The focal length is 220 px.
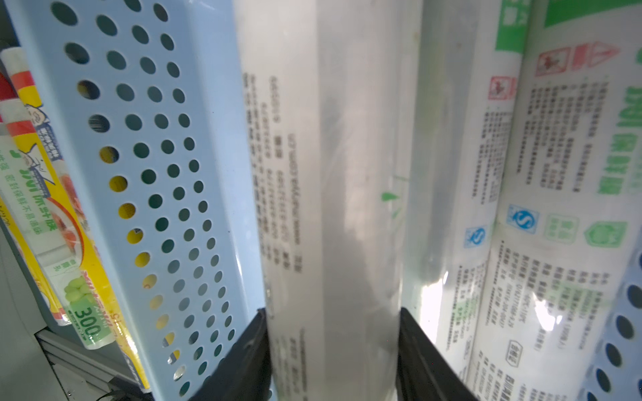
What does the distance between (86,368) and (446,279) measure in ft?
2.007

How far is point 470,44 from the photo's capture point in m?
0.075

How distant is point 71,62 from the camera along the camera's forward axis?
10.0 cm

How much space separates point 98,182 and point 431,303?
6.81 inches

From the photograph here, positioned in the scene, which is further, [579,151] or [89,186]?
[89,186]

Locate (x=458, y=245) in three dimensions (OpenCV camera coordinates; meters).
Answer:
(0.056, 0.020, 0.096)

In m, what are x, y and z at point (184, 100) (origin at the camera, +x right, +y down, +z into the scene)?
(-0.091, -0.056, 0.143)

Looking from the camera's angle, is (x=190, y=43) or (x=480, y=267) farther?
(x=190, y=43)

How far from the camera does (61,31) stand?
0.317 feet

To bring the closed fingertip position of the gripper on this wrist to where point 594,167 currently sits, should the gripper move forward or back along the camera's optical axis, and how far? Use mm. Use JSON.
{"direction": "back", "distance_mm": 19}

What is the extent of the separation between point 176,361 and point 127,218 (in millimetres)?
103

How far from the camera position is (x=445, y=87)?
3.20 inches

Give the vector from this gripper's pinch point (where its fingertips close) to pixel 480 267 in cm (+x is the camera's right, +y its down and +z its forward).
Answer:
(6.5, -2.0, 0.9)

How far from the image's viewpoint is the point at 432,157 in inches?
3.54

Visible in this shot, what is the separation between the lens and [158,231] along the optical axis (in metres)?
0.140

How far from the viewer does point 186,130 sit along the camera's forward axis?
0.477ft

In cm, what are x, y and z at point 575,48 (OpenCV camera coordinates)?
(8.1, -4.5, 7.3)

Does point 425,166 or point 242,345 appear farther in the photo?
point 425,166

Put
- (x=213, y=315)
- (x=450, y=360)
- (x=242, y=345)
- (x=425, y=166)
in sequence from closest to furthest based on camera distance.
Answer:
(x=242, y=345)
(x=425, y=166)
(x=450, y=360)
(x=213, y=315)

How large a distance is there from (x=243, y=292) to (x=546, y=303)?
0.207 m

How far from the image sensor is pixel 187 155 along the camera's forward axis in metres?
0.148

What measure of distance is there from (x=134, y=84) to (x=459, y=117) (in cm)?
15.8

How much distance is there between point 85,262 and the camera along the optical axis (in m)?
0.219

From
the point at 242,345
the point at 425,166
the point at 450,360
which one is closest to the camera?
the point at 242,345

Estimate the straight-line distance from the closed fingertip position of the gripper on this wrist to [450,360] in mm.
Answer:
69

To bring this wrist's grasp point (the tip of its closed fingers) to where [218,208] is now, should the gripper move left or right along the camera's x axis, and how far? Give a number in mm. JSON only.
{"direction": "left", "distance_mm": 89}

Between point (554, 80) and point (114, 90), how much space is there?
190 mm
